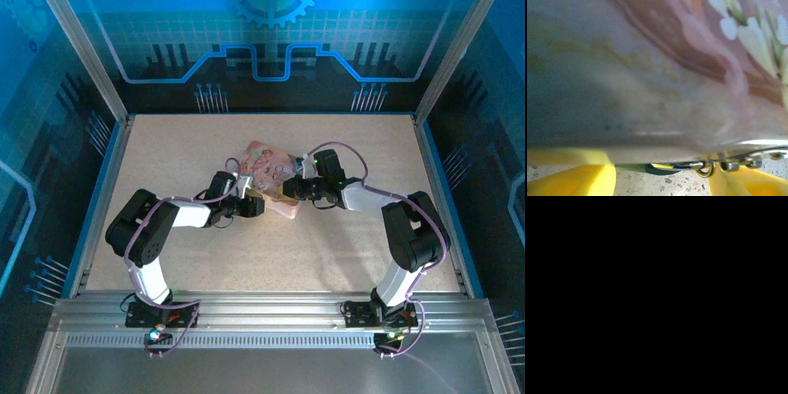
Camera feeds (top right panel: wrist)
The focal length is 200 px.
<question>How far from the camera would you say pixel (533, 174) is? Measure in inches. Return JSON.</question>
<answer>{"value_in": 3.4}</answer>
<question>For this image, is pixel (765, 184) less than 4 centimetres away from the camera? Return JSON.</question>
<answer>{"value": false}</answer>
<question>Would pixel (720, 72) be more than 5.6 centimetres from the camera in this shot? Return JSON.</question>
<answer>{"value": false}</answer>
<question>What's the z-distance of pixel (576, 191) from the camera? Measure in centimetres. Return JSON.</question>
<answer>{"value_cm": 6.3}</answer>
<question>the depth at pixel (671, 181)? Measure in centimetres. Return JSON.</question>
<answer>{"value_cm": 12.1}</answer>
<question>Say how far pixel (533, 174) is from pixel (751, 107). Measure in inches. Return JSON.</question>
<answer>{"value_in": 3.7}</answer>
